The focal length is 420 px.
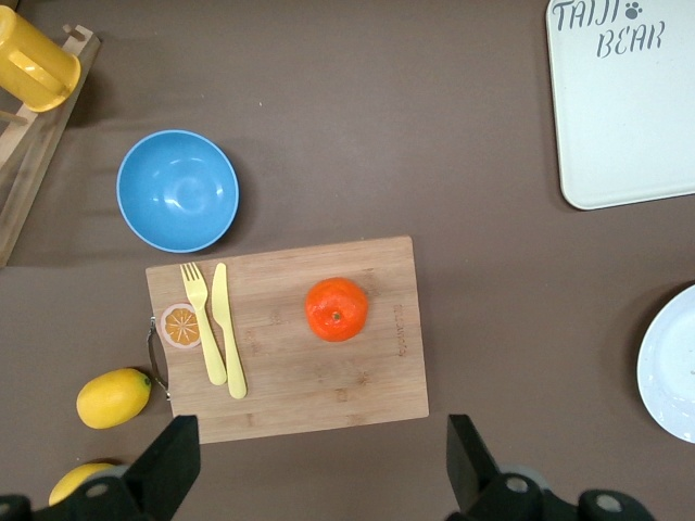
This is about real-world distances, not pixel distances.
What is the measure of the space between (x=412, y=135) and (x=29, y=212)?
1.570 ft

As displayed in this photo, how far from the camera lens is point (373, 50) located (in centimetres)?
49.9

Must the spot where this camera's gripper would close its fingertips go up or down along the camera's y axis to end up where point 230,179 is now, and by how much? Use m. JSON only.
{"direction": "up", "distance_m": 0.161}

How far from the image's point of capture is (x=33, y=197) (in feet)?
1.654

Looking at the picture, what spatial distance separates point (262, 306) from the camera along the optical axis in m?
0.523

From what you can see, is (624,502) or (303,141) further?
(303,141)

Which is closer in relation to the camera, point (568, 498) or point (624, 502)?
point (624, 502)

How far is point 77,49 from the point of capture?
468mm

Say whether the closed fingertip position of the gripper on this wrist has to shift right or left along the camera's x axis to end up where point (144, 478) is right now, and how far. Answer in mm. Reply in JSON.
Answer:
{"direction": "left", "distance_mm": 46}

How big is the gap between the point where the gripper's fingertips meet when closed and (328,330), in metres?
0.307

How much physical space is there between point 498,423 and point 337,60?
50.9cm

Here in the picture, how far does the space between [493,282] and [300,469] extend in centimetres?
35.6

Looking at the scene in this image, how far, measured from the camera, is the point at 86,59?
1.575 feet

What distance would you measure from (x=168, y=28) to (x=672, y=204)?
0.655 meters

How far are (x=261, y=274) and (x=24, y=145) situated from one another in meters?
0.289

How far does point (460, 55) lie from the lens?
50.1 cm

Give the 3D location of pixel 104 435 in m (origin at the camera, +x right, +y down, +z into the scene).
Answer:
(-0.326, 0.226, 0.552)

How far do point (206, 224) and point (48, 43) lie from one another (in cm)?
23.1

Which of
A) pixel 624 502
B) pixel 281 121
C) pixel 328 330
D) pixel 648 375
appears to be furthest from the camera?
pixel 648 375

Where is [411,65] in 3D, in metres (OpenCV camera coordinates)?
(0.072, -0.239, 0.502)

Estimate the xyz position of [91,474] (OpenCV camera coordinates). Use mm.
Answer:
(-323, 261, 520)

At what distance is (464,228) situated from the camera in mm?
527

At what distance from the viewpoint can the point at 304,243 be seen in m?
0.527

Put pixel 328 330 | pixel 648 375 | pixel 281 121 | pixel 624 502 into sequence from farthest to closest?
1. pixel 648 375
2. pixel 281 121
3. pixel 328 330
4. pixel 624 502

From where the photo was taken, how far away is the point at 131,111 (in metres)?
0.502

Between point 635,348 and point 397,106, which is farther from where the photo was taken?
point 635,348

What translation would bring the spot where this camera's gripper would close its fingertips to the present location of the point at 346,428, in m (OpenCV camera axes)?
(0.005, 0.154, 0.392)
